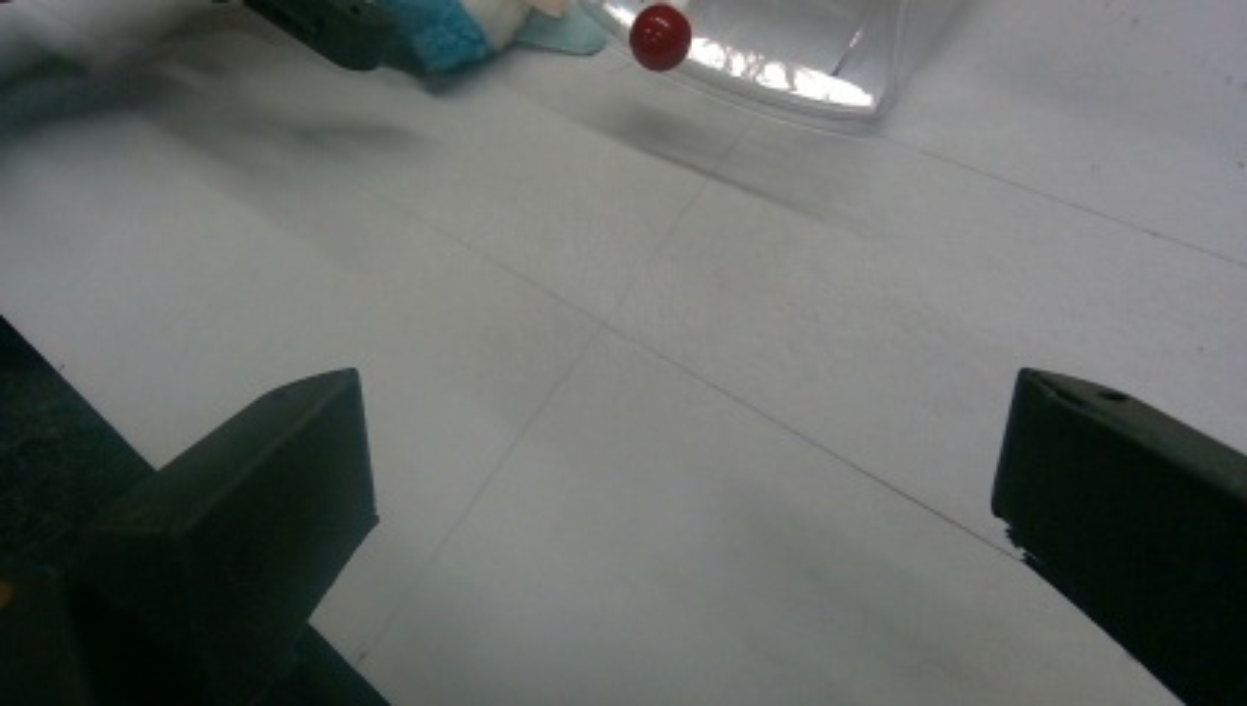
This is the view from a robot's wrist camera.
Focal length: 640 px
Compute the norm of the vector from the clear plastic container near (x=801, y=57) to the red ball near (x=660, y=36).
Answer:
around 58 mm
